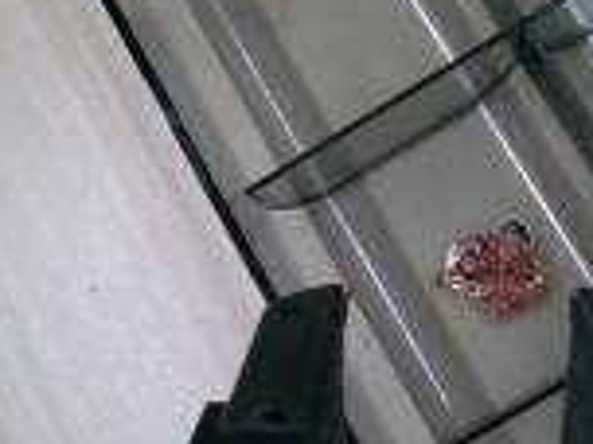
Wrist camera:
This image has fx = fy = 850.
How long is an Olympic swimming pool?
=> 50 metres
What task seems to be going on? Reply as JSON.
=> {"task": "picking up or placing a small item in a clear divided container"}
Estimate the distance from the camera to the surface at column 37, row 278. A rough figure will do.
=> 20 cm.
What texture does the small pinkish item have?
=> Shiny, glittery and bumpy
Give me the range from the camera to the small pink charm near column 493, row 266. A rough figure will do.
=> 17 cm.
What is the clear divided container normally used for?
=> It is normally used for storing and sorting small items.
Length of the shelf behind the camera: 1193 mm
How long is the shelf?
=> The shelf is 1193 mm long.
